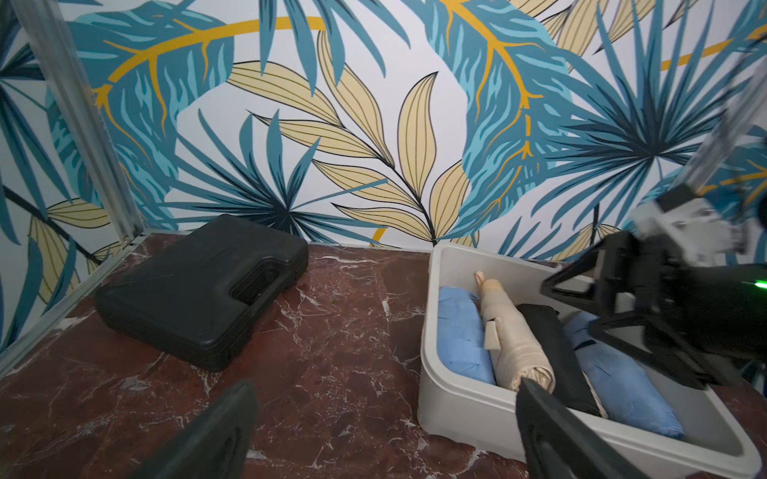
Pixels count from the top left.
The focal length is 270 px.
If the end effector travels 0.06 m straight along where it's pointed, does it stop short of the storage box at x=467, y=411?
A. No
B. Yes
B. Yes
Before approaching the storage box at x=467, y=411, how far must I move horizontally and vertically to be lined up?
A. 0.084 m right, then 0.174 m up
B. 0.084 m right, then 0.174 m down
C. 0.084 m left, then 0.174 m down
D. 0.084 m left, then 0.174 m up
B. 0.084 m right, then 0.174 m down
